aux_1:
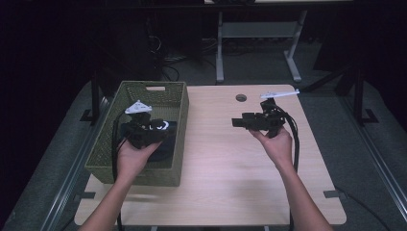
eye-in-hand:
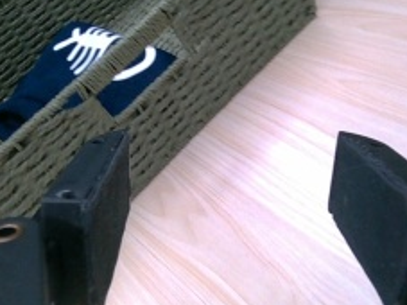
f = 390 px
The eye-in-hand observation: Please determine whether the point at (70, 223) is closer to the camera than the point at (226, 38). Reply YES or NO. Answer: YES
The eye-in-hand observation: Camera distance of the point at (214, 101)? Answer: 35.6 cm
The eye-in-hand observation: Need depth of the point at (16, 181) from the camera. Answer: 27.0 cm
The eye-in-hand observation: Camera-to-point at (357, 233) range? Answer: 9.1 cm
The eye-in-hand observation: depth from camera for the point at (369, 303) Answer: 23.6 cm
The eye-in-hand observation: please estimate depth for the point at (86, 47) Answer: 41.6 cm
